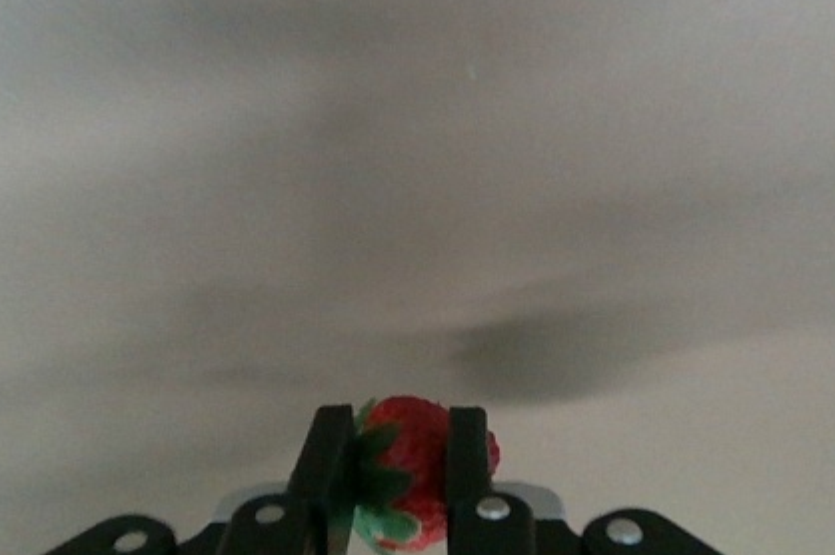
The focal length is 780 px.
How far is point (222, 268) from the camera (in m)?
0.18
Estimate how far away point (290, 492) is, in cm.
12.6
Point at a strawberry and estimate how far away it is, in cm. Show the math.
Position in the image: (400, 516)
Opposite edges: (402, 396), (402, 550)
Apparent span = 550 − 396 = 154 px
Actual span ≈ 3.0 cm
Depth = focal length × actual span / apparent span = 780 × 3.0 / 154 = 15.2 cm
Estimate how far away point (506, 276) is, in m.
0.18
